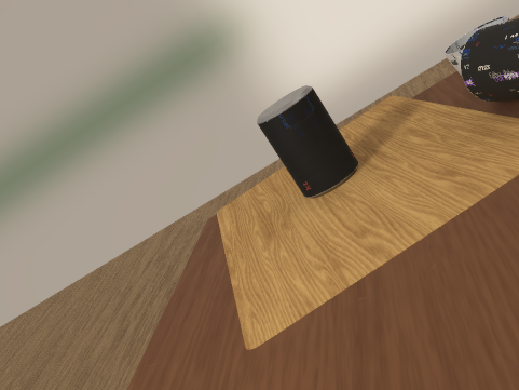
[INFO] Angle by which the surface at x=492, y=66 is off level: 70°
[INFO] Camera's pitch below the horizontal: 12°
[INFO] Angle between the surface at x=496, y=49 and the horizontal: 46°
